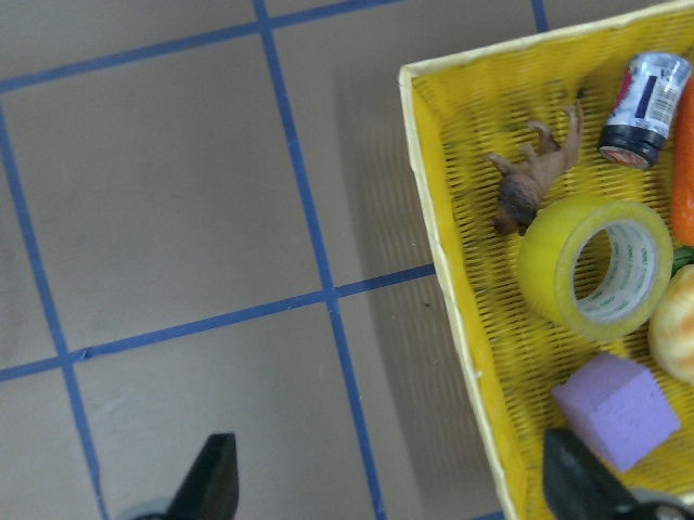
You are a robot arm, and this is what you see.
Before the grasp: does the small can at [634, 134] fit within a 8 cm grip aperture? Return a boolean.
true

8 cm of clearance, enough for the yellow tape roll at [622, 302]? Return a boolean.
false

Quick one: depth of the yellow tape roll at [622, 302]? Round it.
42 cm

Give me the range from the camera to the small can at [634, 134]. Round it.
40 cm

